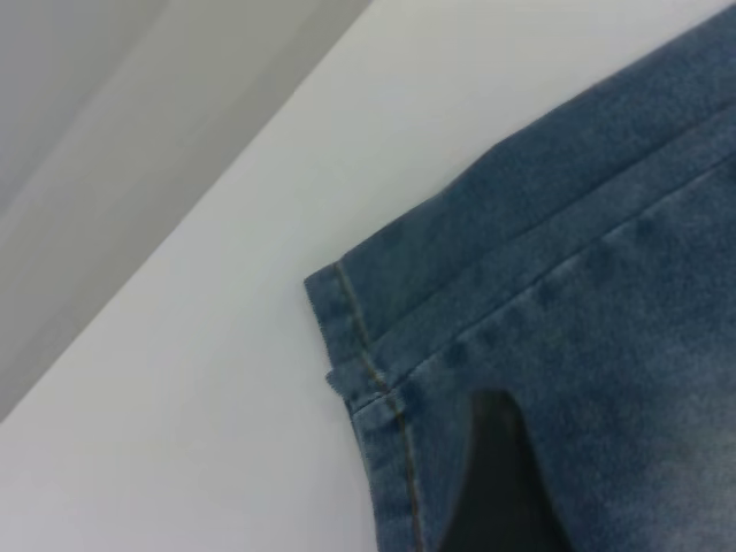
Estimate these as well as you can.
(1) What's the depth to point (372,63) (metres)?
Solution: About 0.311 m from the camera.
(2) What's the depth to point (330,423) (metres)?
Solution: About 0.274 m from the camera.
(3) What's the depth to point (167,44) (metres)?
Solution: About 0.330 m from the camera.
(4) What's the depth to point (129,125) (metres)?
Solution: About 0.336 m from the camera.
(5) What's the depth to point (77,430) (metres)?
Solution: About 0.315 m from the camera.
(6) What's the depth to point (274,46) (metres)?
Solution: About 0.336 m from the camera.
